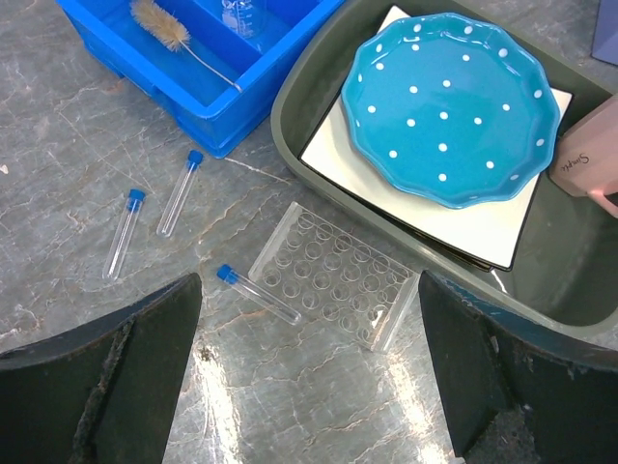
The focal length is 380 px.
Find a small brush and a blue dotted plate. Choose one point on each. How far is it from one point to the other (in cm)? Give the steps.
Small brush: pixel (149, 14), depth: about 36.3 cm
Blue dotted plate: pixel (451, 106), depth: about 35.5 cm
Gap across the image: about 30.4 cm
Depth gap = 36.3 - 35.5 = 0.8 cm
Straight-line distance = sqrt(gap across the image^2 + depth gap^2) = sqrt(30.4^2 + 0.8^2) = 30.4 cm
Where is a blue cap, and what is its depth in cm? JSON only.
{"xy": [226, 273], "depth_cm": 33.5}
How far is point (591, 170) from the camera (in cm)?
34.9
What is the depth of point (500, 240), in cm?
33.9
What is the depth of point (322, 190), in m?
0.311
